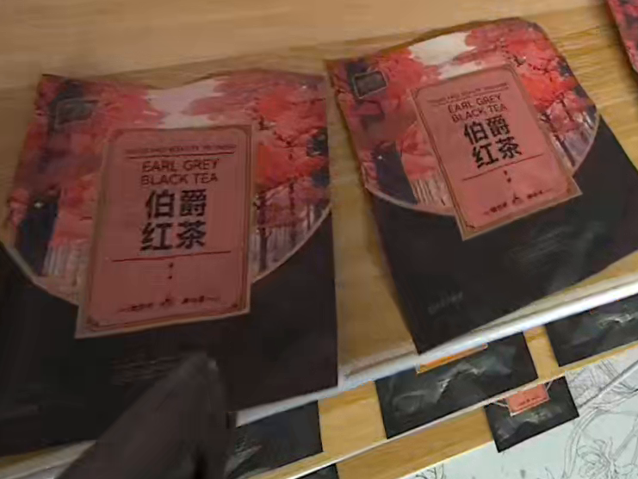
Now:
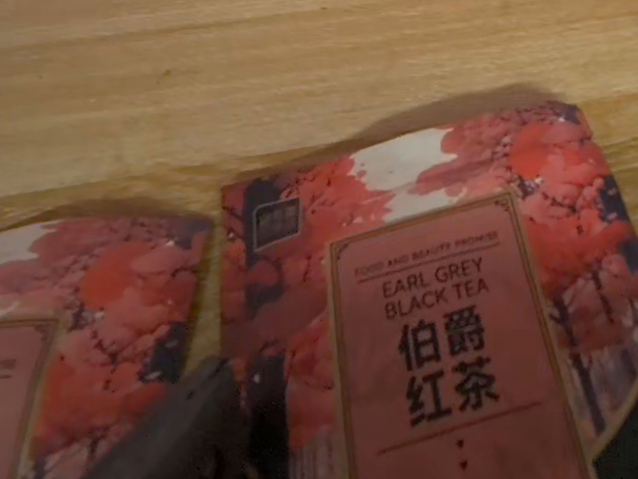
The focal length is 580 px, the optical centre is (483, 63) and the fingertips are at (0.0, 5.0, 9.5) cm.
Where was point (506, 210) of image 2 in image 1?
[510, 72]
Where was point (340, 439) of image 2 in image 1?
[440, 176]
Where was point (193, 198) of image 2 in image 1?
[306, 65]
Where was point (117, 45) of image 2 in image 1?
out of view
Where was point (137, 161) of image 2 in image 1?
[259, 44]
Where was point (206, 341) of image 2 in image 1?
[337, 140]
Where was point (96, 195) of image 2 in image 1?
[240, 64]
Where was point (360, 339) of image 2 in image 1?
[440, 131]
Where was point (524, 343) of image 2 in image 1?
[530, 130]
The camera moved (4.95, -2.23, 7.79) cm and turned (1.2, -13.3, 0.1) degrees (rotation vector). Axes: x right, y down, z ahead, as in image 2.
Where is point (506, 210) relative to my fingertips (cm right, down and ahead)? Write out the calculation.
Match in image 1: (510, 72)
Lens distortion: small
Corrected for the turn = (510, 72) rotated by (-1.2, 13.3, -0.1) degrees = (649, 85)
Disparity in x = 649 - 506 = 143 px
Pixels from centre = 649 - 483 = 166 px
Depth = (focal length × move right - pixels from centre × move ahead) / disparity = (580 × 4.95 - 166 × 7.79) / 143 = (2871 - 1293.14) / 143 = 1577.86 / 143 = 11.0 cm
Right of the camera ≈ 0.4 cm
Down from the camera ≈ 2.6 cm
Offset = (right, down, depth) - fingertips = (0.4, 2.6, 11.0) - (0.0, 5.0, 9.5) = (0.4, -2.4, 1.5) cm
If I closed now, would that point be between the fingertips? no
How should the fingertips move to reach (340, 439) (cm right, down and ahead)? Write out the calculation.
Match in image 1: (440, 176)
Lens distortion: small
Corrected for the turn = (440, 176) rotated by (-1.2, 13.3, -0.1) degrees = (576, 190)
Disparity in y = 190 - 439 = -249 px
Pixels from centre = 190 - 63 = 127 px
Depth = (focal length × move down - pixels from centre × move ahead) / disparity = (580 × (-2.23) - 127 × 7.79) / (-249) = (-1293.4 - 989.33) / (-249) = -2282.73 / (-249) = 9.2 cm
Right of the camera ≈ -2.3 cm
Down from the camera ≈ 5.6 cm
Offset = (right, down, depth) - fingertips = (-2.3, 5.6, 9.2) - (0.0, 5.0, 9.5) = (-2.3, 0.6, -0.3) cm
If I closed now, would that point be between the fingertips? maybe
